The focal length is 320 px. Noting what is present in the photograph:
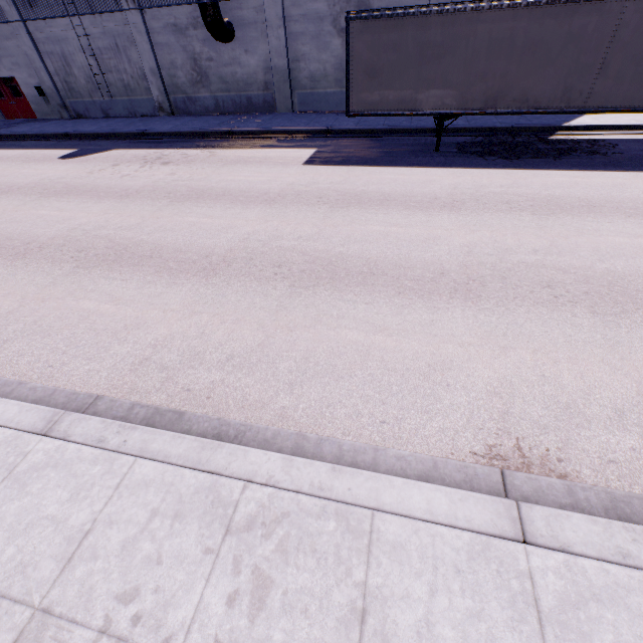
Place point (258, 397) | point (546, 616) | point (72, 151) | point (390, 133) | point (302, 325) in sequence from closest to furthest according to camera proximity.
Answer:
point (546, 616)
point (258, 397)
point (302, 325)
point (390, 133)
point (72, 151)

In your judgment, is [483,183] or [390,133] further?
[390,133]

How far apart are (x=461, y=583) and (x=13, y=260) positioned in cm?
1028

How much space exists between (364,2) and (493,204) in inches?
559

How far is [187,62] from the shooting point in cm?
1855

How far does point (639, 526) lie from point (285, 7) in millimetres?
22352

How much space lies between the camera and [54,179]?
12.3 metres

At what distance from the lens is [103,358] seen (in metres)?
4.95

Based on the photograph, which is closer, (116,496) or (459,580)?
(459,580)

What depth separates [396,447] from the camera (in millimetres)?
3629

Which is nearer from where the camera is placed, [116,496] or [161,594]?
[161,594]

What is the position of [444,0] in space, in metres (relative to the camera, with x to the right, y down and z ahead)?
(5.57, -14.52, 14.54)

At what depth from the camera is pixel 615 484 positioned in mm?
3217

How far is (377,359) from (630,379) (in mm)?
3213

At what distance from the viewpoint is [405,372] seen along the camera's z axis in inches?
174

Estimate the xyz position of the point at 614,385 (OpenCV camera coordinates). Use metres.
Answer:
(3.71, 0.81, 4.08)

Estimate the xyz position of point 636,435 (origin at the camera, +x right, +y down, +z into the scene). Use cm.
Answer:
(351, 127, 358)

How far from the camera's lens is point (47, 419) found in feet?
12.6

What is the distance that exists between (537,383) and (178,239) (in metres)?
7.81

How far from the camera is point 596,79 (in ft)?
32.0

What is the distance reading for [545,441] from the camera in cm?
359

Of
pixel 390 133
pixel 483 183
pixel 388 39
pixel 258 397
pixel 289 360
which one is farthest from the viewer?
pixel 390 133

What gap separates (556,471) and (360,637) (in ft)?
8.18
